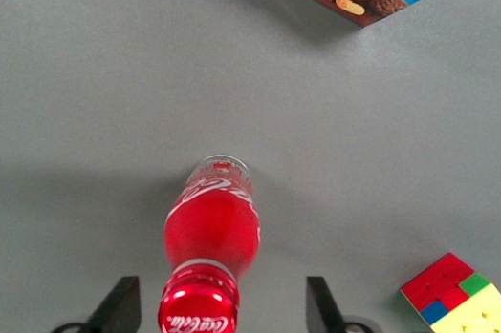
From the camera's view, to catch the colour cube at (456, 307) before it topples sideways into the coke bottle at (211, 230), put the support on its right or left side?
left
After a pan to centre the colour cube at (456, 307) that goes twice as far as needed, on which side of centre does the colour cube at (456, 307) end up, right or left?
left
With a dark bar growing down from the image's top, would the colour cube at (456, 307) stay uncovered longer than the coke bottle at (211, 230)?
yes
